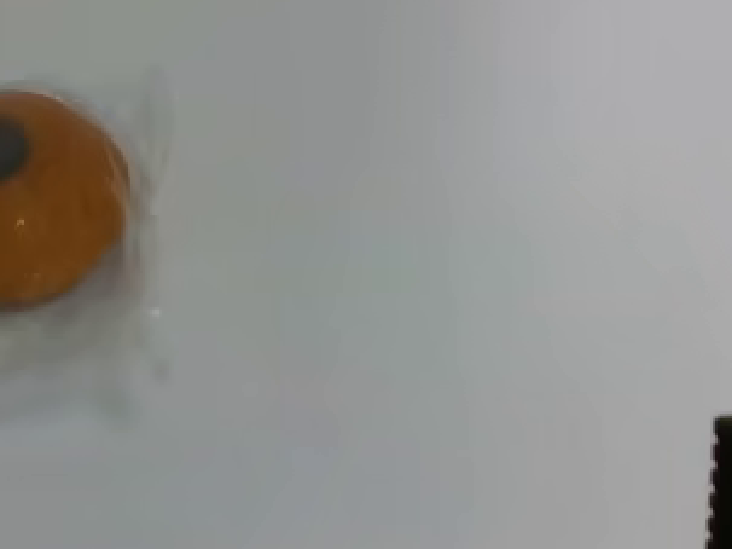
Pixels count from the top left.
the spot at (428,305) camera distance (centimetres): 42.7
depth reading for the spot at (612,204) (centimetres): 44.8
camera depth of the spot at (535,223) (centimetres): 44.4
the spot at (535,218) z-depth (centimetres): 44.5
